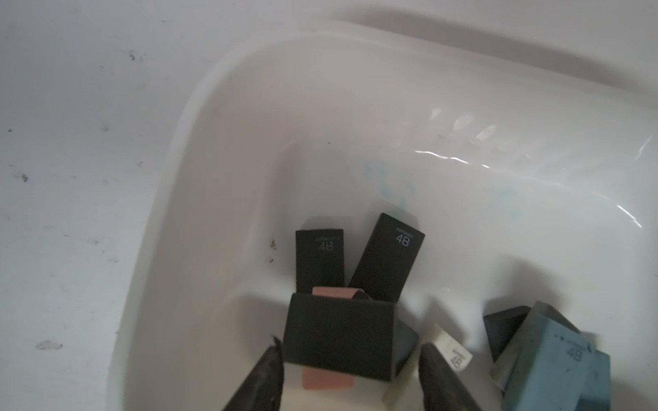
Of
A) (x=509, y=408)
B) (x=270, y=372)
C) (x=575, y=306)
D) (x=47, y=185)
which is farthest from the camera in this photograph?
(x=47, y=185)

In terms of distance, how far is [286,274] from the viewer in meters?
0.151

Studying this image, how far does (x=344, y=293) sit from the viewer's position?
0.419ft

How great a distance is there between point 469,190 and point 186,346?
0.151m

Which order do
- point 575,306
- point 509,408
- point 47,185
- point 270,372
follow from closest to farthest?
point 270,372 < point 509,408 < point 575,306 < point 47,185

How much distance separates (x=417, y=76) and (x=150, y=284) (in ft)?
0.379

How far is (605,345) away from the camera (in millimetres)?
140

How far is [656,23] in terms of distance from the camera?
15.9 centimetres

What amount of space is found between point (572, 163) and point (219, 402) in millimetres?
197

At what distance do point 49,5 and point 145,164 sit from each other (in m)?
0.111

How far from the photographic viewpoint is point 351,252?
0.492 ft

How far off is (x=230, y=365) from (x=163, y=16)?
0.191 meters

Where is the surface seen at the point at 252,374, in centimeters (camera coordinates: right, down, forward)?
(-2.2, 4.6, 8.2)

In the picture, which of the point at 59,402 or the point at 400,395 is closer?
the point at 400,395

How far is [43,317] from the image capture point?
0.157 metres

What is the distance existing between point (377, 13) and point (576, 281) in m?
0.186

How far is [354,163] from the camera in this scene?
153 mm

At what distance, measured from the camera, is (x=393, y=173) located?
15.2cm

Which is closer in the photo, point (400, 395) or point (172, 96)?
point (400, 395)

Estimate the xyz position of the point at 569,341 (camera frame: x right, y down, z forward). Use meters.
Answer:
(0.105, 0.056, 0.114)

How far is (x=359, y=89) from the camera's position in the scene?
0.119 m

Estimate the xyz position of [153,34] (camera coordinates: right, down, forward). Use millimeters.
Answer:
(-104, -96, 170)
